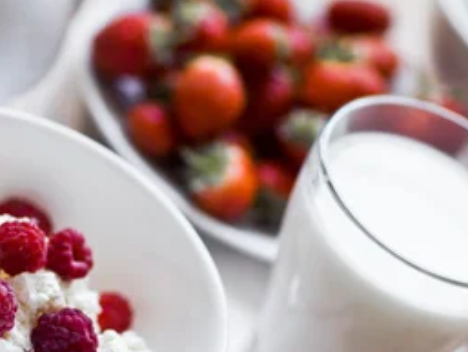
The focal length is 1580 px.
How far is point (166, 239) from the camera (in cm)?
51.9
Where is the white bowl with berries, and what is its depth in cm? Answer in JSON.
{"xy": [0, 298], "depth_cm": 46.3}
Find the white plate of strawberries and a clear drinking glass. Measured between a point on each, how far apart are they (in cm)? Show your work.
White plate of strawberries: pixel (230, 88), depth ≈ 62.3 cm
Clear drinking glass: pixel (401, 261), depth ≈ 50.1 cm
Gap in the image plane ≈ 8.3 cm
Depth gap = 62.3 - 50.1 = 12.2 cm
Total distance = √(gap in the image plane² + depth gap²) = √(8.3² + 12.2²) = 14.8 cm
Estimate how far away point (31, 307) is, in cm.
47.9
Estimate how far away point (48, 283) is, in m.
0.48
